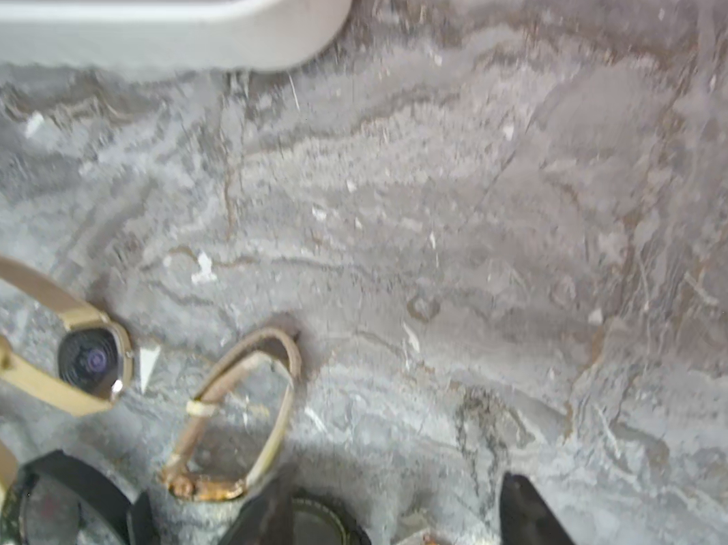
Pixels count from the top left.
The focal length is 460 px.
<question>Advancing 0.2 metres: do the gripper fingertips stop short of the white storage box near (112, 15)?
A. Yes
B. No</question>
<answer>B.</answer>
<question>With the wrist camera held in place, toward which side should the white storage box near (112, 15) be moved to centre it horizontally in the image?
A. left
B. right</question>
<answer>B.</answer>
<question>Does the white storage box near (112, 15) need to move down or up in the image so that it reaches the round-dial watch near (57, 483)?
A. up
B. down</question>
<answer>B.</answer>
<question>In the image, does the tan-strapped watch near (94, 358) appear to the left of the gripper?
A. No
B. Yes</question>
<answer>B.</answer>
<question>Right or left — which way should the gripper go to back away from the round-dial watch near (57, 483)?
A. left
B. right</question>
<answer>B.</answer>
